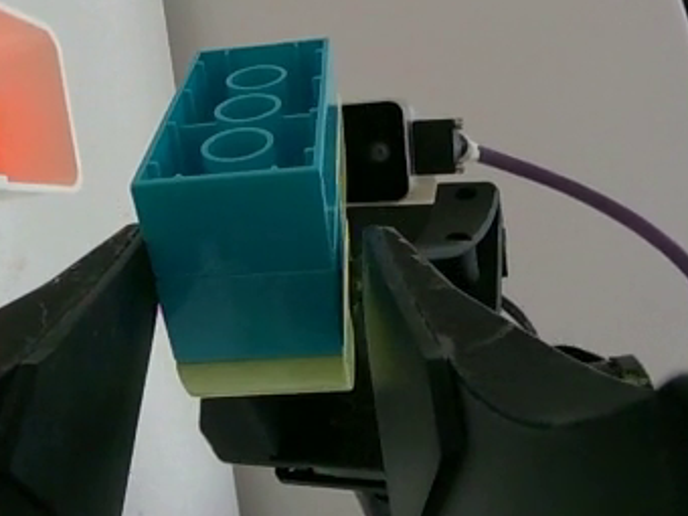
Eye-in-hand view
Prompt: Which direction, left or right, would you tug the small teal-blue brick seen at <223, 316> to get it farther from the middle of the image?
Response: left

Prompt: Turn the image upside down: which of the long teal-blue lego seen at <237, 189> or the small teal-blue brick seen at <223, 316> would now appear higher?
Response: the small teal-blue brick

